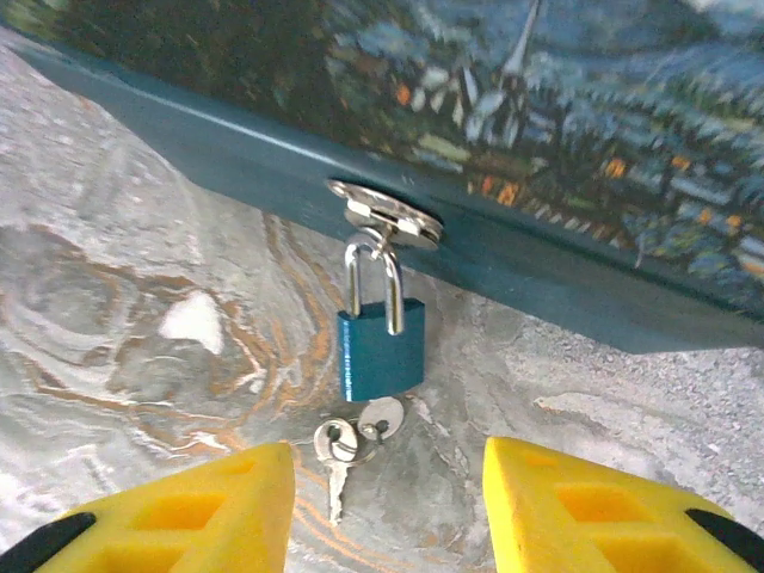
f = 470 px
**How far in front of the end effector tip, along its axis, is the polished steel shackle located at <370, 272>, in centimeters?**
About 6.7 centimeters along the axis.

